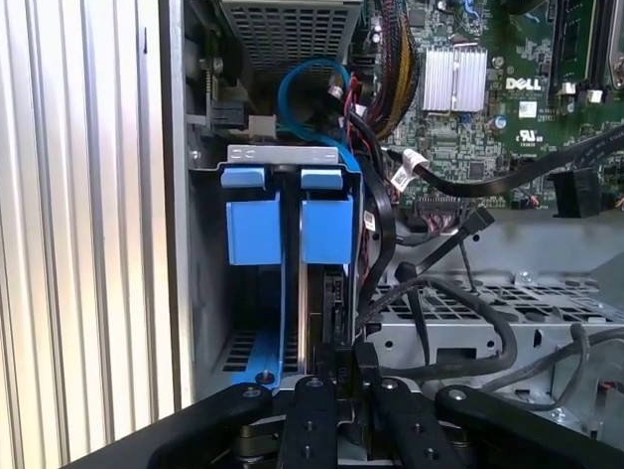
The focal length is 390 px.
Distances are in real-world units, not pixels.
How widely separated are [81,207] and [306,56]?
0.221 m

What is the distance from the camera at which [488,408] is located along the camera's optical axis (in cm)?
9.9

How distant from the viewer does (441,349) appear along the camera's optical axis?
0.764 feet

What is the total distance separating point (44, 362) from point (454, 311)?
0.331 meters

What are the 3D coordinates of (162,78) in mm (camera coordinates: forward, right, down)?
(139, -53, -56)

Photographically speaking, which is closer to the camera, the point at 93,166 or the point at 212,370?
the point at 212,370

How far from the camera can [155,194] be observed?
12.17 inches

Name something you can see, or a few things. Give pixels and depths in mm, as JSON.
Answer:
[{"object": "disk", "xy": [326, 298], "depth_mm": 171}]

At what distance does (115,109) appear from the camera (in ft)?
0.983

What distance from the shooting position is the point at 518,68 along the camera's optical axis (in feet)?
0.931

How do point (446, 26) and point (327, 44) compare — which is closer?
point (327, 44)

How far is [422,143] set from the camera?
0.949ft

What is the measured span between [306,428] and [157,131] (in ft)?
0.901

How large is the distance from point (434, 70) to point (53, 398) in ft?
1.328

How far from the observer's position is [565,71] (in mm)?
271

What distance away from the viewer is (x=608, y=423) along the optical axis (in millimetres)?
189

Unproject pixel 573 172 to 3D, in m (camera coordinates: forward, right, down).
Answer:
(0.107, 0.072, -0.017)
